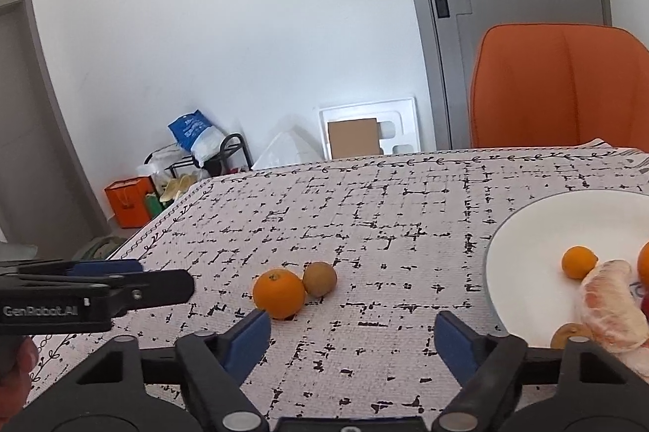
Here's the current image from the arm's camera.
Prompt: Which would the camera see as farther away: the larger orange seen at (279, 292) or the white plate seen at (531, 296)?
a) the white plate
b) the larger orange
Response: b)

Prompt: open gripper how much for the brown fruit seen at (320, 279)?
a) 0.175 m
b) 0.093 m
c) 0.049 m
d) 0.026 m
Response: d)

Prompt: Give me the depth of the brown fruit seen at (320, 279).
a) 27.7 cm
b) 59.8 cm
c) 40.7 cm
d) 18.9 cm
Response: a)

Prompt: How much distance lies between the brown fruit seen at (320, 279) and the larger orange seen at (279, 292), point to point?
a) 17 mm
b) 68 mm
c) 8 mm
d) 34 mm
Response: d)

